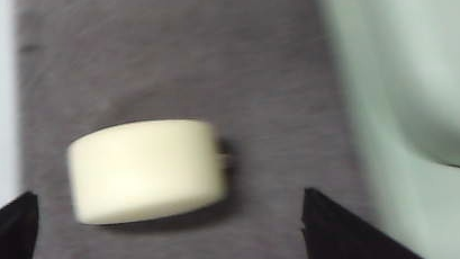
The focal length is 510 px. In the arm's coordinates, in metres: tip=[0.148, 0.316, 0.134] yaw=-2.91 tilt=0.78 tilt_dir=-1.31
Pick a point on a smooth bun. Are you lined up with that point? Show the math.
Smooth bun: pixel (147, 170)
Going straight down, the gripper lands at: (175, 250)
Offset right in the image ≈ -0.011 m
Offset up in the image ≈ 0.025 m
Image right, in the arm's axes = (cos(yaw), sin(yaw)) = (cos(-2.91), sin(-2.91)) = (-0.973, -0.230)
Image up, in the arm's axes = (-sin(yaw), cos(yaw)) = (0.230, -0.973)
Move = offset right · image right + offset up · image up = -0.011 · (-0.973, -0.230) + 0.025 · (0.230, -0.973) = (0.016, -0.022) m
New position = tip + move = (0.148, 0.316) + (0.016, -0.022) = (0.164, 0.294) m
Length of the move = √(0.016² + (-0.022)²) = 0.027 m
Lined up (within 0.02 m)? 0.027 ≥ 0.02, so no
